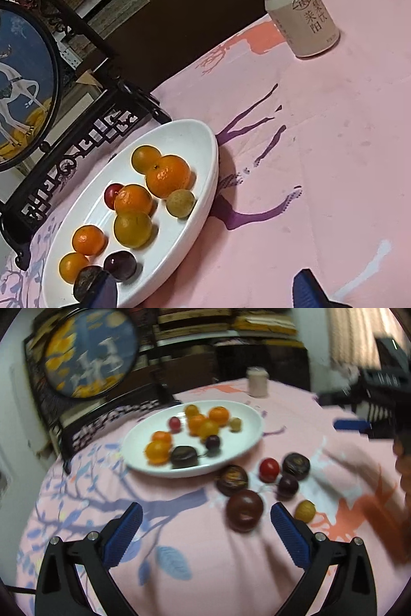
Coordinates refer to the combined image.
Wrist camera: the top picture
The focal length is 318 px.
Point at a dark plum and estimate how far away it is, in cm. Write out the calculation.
Location: (120, 264)
Edge pixels: (110, 254), (133, 275)
Size in the image = √((133 − 110)² + (275 − 254)²) = 31 px
Real size ≈ 2.8 cm
Depth = focal length × real size / size in the image = 318 × 2.8 / 31 = 28.7 cm
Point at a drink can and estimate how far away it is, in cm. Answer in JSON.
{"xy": [301, 14], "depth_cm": 29.7}
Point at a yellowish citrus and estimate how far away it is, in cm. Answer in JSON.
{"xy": [133, 229], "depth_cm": 28.5}
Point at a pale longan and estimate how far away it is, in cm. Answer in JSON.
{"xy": [180, 203], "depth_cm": 27.5}
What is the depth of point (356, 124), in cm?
22.8
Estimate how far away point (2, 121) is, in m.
0.459
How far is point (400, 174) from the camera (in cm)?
17.7
